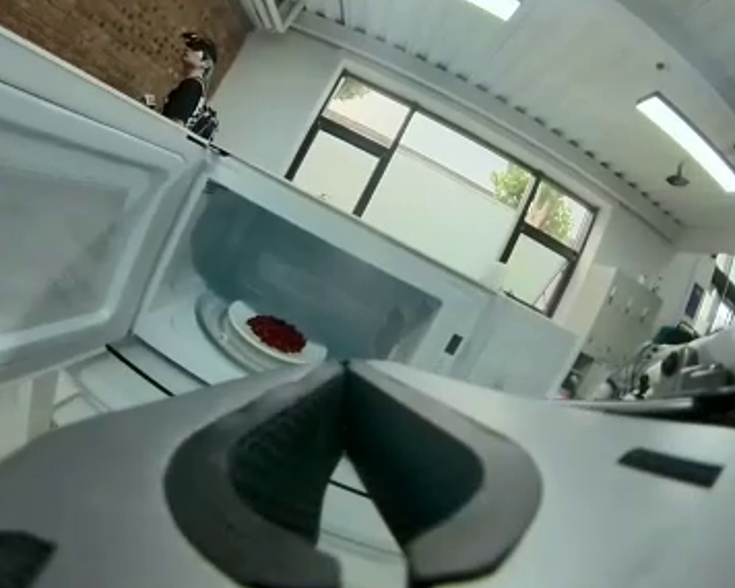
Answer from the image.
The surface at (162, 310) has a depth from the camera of 329 mm.
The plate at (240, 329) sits 377 mm from the camera.
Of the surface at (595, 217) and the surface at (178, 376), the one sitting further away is the surface at (595, 217).
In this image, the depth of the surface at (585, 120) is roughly 2140 mm.
